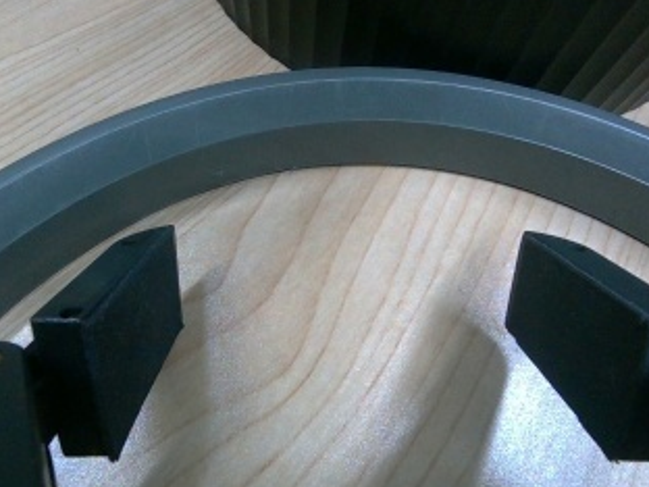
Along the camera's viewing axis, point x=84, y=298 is 2.4 inches out.
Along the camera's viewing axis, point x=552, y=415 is 4.0 inches out.
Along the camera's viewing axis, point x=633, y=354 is 2.5 inches out.
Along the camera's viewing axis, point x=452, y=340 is 4.2 inches out.
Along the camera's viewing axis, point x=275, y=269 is 4.3 inches out.
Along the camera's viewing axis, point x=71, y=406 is 2.3 inches out.
